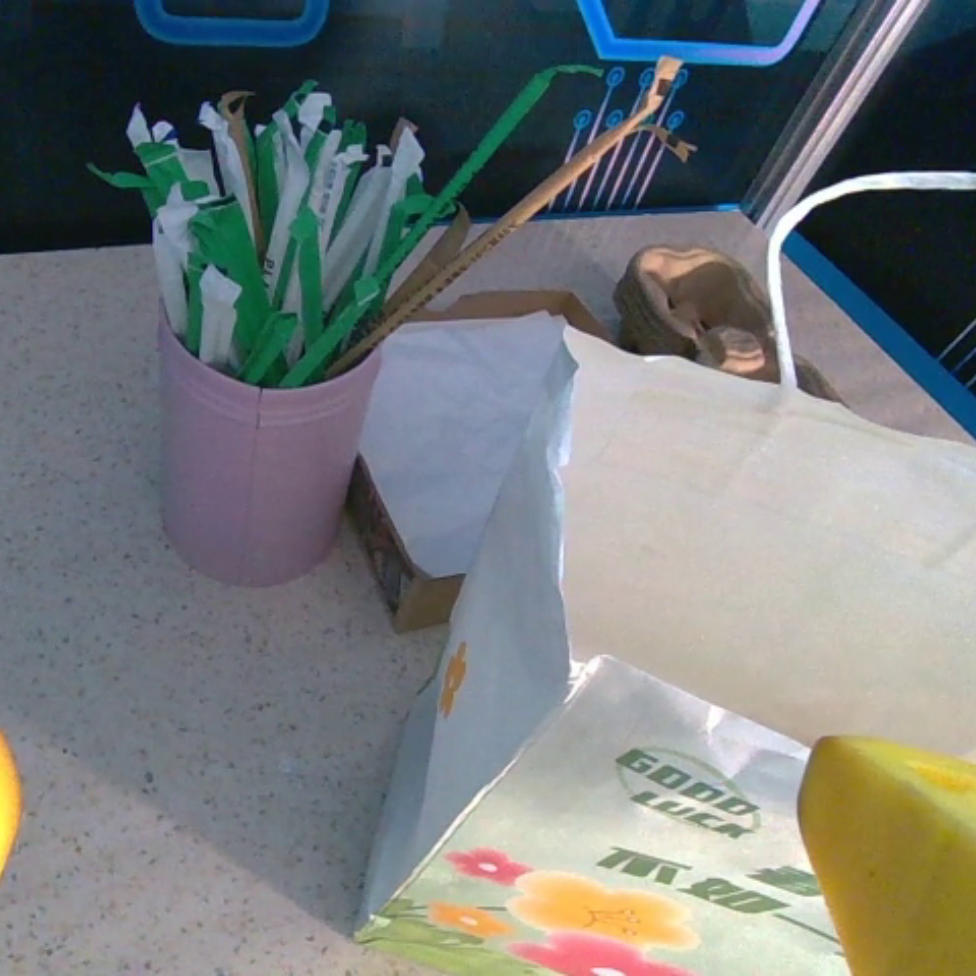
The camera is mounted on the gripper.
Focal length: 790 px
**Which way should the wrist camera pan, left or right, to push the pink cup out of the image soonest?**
right

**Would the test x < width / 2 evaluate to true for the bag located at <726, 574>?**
no

